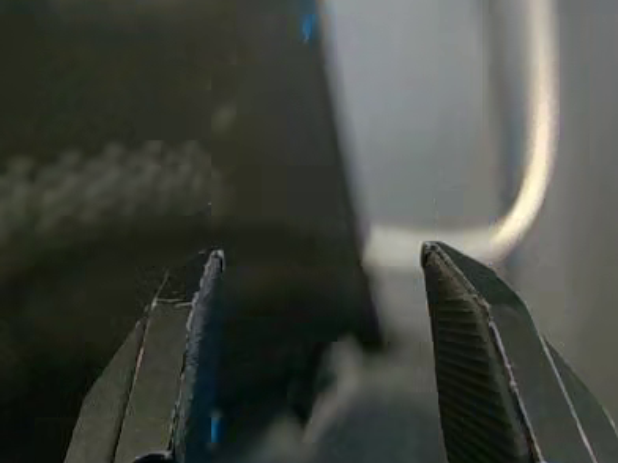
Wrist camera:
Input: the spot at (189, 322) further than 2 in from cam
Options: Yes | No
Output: Yes
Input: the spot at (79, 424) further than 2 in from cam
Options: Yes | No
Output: Yes
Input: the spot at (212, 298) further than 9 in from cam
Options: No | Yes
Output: No
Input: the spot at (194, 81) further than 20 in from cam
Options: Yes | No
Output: No
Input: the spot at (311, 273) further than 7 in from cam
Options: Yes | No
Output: Yes
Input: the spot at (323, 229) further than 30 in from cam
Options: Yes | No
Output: No
